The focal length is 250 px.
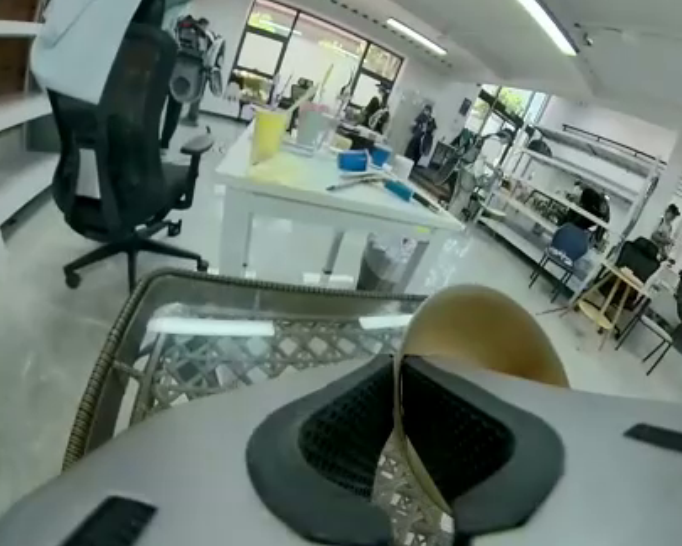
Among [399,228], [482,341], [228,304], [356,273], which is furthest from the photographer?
[356,273]

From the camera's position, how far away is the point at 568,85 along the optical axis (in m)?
2.21

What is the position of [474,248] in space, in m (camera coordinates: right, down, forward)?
(1.612, -0.268, 2.806)

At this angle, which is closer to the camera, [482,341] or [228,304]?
[482,341]

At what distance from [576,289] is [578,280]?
15.2 cm

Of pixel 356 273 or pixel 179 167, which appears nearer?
pixel 179 167

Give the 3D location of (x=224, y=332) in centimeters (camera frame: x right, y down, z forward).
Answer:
(-15.5, 8.1, 33.8)

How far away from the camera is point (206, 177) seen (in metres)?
2.24

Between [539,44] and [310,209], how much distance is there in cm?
402.2

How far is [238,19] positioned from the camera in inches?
124.88

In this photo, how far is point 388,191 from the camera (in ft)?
2.17

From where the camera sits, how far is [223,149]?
2964 mm

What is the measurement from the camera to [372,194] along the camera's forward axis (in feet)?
1.96

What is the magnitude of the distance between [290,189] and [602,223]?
3424 millimetres

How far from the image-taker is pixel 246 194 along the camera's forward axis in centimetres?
46.6

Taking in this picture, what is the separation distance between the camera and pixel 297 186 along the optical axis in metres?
0.48

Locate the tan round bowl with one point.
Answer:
(482, 321)

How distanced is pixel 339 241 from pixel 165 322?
117.9cm
